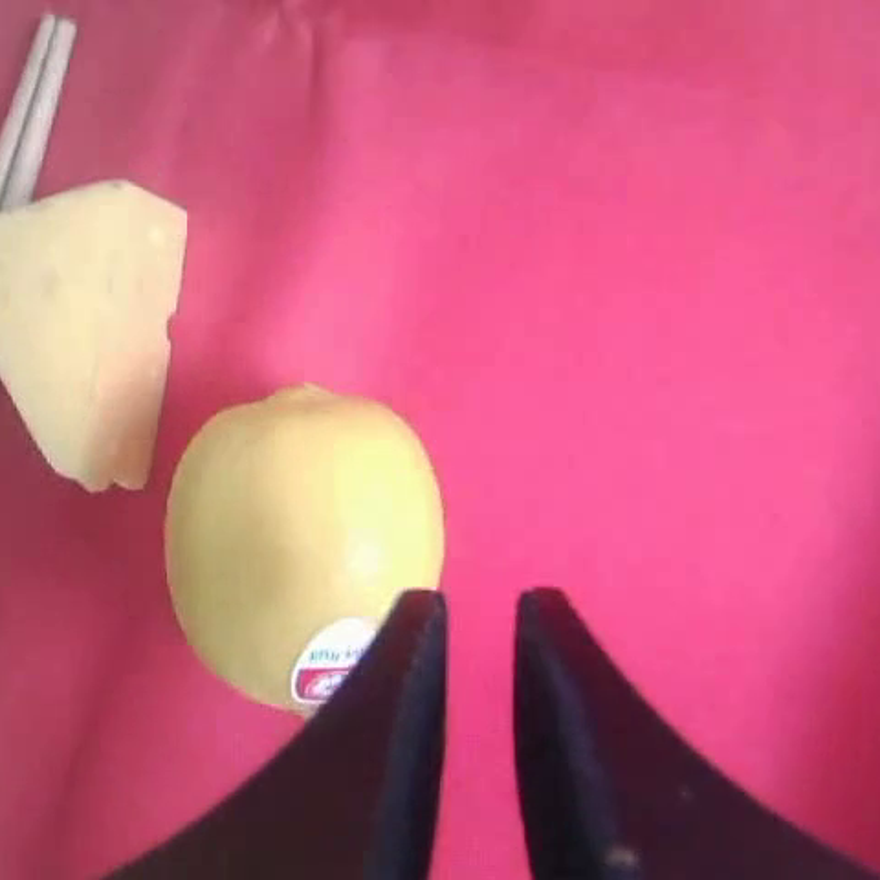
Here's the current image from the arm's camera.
A gripper heading camera-right to come level with the cheese wedge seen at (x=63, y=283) halts here. Which error is this, stopped short or overshot? -> overshot
Which of right or left would make the claim 'the cheese wedge isn't on the gripper's ___' the truth, judging by the camera view? -> right
